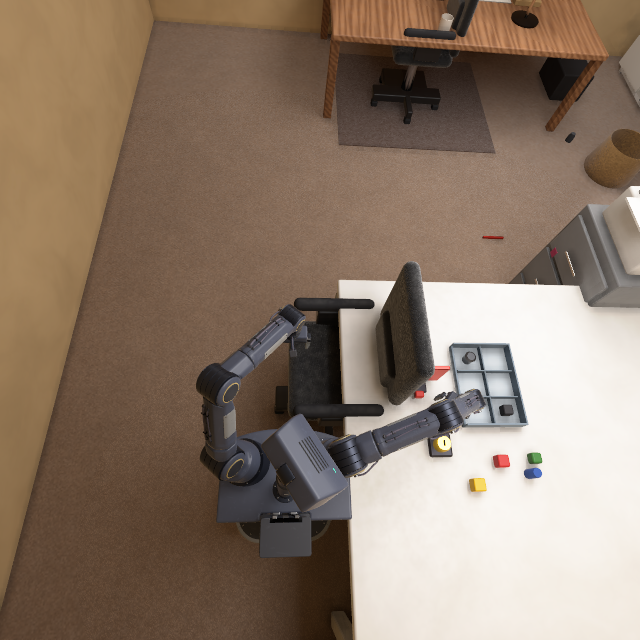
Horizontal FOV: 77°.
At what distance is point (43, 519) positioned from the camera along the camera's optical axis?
211.3 cm

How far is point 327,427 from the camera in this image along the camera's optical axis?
231.0 cm

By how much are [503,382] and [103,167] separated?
118.23 inches

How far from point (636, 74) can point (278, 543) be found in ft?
17.556

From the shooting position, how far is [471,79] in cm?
398.3

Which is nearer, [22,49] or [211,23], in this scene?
[22,49]

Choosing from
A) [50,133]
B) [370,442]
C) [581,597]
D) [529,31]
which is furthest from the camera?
[529,31]

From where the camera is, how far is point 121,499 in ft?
7.162

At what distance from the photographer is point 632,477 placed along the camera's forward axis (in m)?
1.727

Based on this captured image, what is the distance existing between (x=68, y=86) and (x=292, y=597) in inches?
125.57

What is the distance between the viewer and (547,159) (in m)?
3.604

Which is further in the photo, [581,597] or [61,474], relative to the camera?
[61,474]

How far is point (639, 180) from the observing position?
11.773 feet

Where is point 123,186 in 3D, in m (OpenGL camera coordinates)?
(-1.500, 1.019, -3.079)

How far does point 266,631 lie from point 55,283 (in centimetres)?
220.0

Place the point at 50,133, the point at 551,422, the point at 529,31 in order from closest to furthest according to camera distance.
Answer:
the point at 551,422 → the point at 50,133 → the point at 529,31

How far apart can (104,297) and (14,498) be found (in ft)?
4.056

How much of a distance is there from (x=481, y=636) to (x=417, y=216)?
8.638 ft

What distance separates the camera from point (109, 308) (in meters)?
2.647

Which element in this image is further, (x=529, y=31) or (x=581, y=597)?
(x=529, y=31)

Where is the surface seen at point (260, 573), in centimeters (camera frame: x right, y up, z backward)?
(-30.9, -131.5, -209.3)

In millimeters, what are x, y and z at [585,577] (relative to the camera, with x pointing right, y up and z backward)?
(1020, -989, -1549)

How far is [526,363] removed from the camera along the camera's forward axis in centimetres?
191.3
